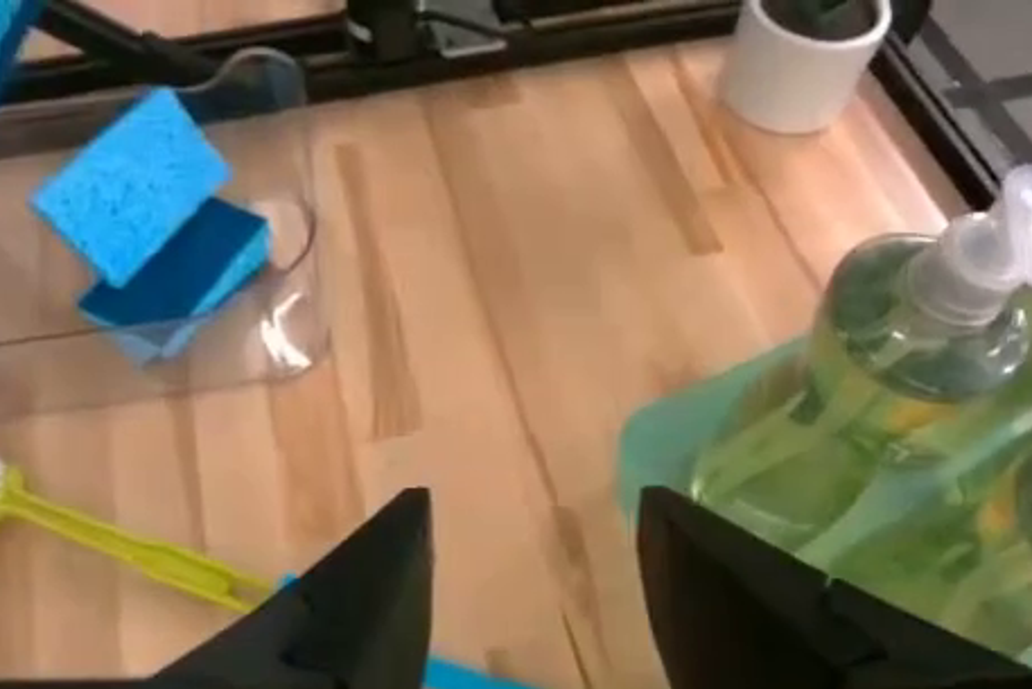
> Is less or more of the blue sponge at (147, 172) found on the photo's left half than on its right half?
more
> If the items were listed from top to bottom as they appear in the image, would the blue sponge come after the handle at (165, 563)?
no
